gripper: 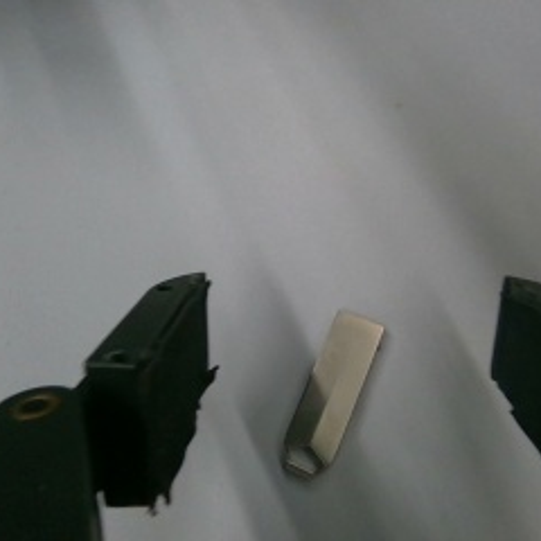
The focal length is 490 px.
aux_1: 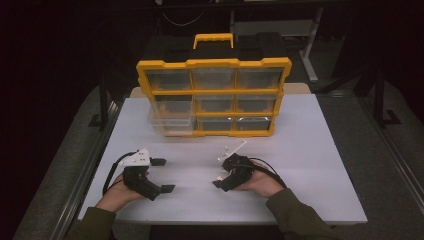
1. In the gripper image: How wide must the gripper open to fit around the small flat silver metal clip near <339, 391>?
1.1 centimetres
